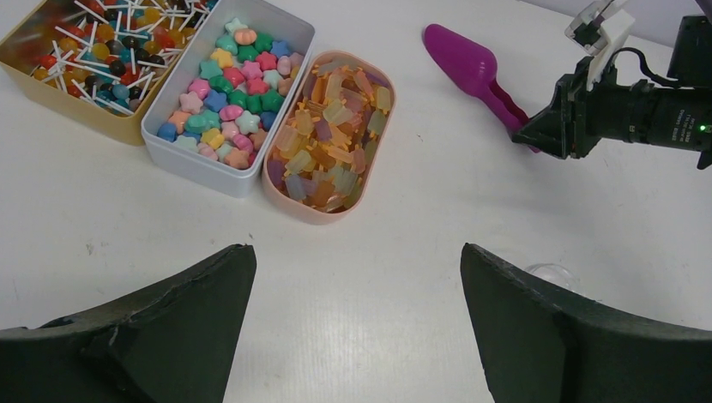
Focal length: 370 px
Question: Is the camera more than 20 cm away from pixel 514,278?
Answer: no

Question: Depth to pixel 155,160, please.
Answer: Somewhere near 34.0 cm.

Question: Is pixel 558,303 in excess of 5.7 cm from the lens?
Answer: yes

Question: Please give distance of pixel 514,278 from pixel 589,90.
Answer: About 38.2 cm apart.

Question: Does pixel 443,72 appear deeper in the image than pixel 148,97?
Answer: yes

